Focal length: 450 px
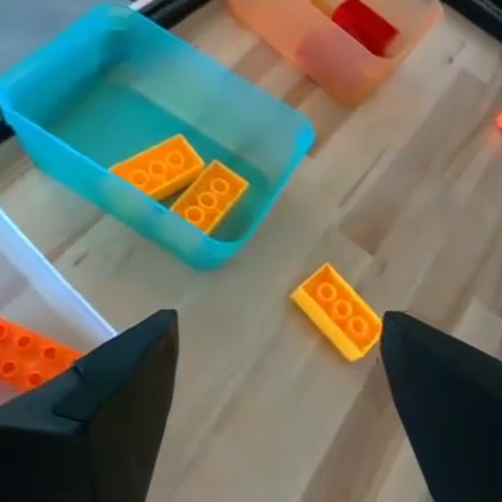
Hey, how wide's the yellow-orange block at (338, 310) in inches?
1.5 inches, roughly.
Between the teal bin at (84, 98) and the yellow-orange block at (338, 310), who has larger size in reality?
The teal bin is larger.
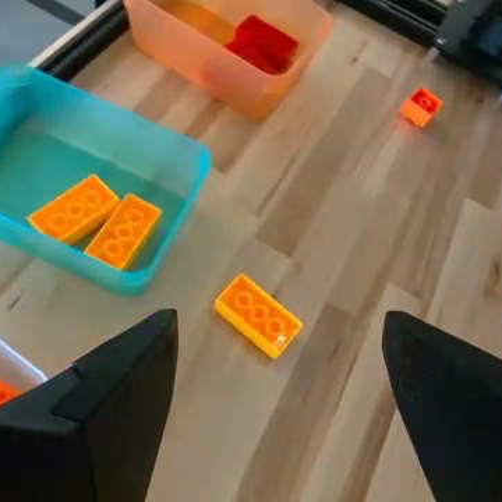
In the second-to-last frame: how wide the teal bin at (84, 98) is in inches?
I'd say 5.3 inches.
